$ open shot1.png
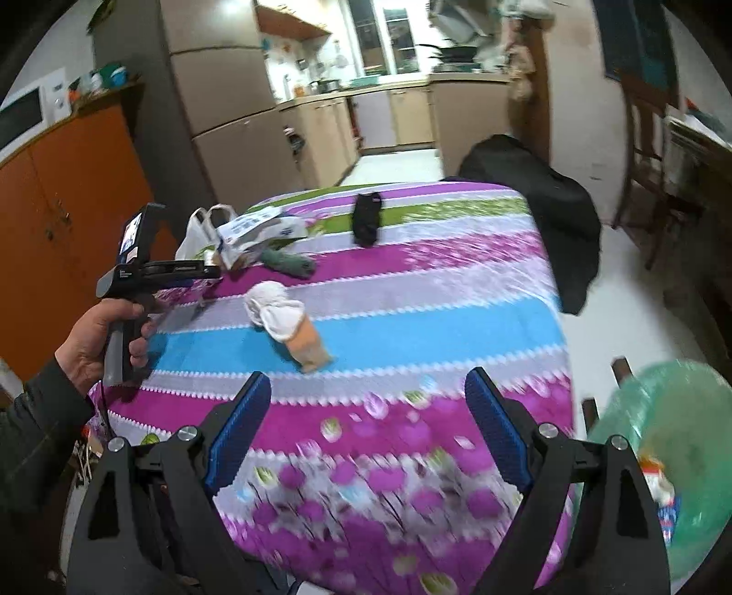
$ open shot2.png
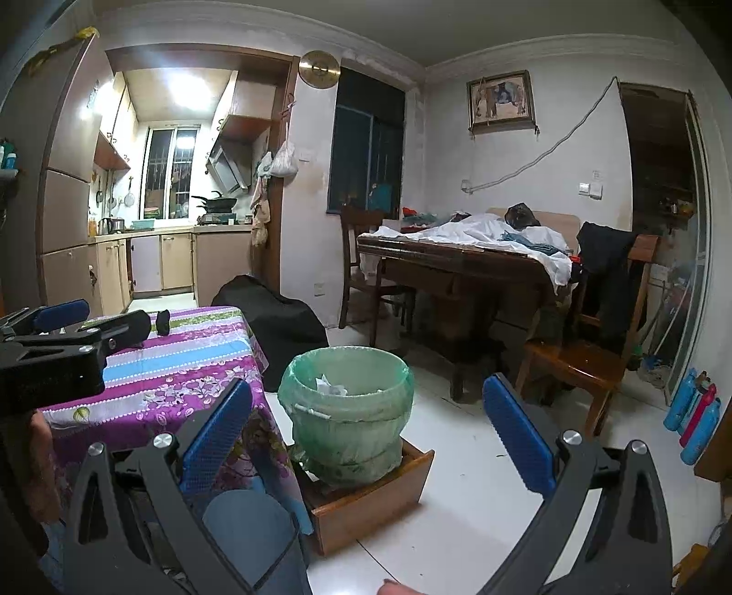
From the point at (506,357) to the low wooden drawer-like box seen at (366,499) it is 154 cm.
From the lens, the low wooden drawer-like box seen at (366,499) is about 52 cm away.
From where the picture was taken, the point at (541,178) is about 156 cm away.
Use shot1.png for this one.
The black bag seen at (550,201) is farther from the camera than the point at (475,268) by 59 cm.
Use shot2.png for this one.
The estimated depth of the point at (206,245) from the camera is 175 cm.
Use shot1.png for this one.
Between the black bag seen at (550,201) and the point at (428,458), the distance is 111 cm.
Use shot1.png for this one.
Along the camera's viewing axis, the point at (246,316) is 30 cm out.
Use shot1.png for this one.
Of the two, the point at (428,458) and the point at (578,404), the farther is the point at (578,404).
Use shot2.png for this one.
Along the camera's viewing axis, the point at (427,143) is 234 cm out.
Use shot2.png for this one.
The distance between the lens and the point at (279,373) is 136 cm.
